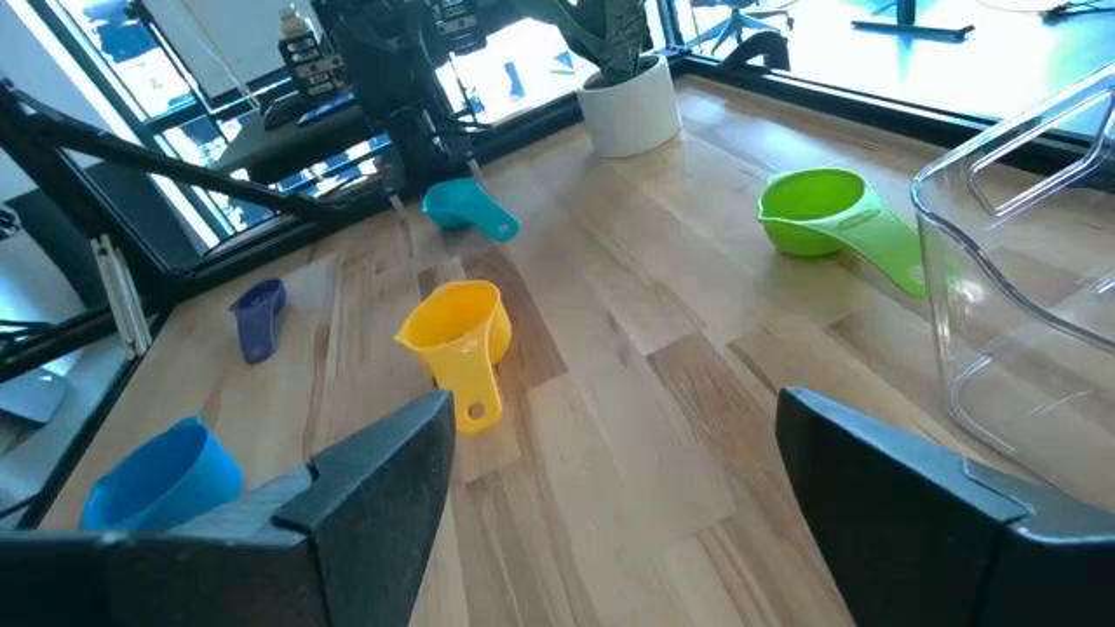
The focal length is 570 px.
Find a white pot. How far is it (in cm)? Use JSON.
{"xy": [633, 121], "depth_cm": 57.2}
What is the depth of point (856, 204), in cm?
33.3
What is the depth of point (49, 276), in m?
2.679
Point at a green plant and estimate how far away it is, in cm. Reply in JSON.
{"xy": [601, 25], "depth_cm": 52.3}
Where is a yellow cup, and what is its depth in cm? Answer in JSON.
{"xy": [466, 347], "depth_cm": 33.4}
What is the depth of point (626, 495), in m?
0.272
